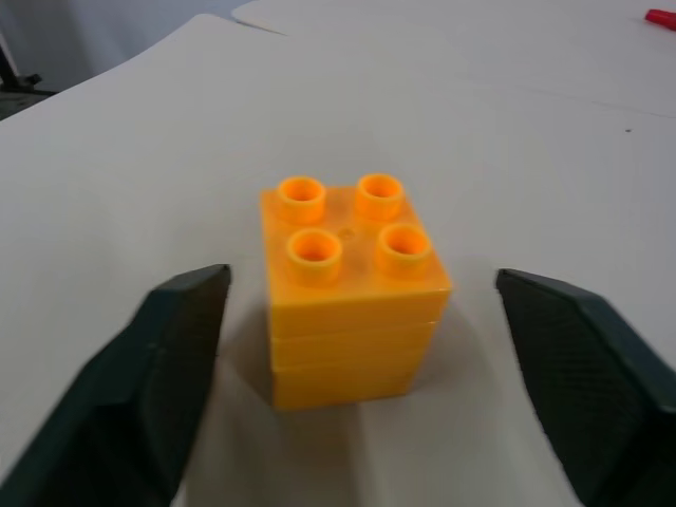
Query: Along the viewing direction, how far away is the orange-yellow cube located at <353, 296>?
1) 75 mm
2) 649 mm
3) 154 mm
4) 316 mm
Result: 1)
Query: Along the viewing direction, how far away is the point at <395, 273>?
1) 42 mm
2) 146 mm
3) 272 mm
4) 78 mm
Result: 4)
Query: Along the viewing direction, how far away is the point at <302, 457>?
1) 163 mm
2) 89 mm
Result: 2)
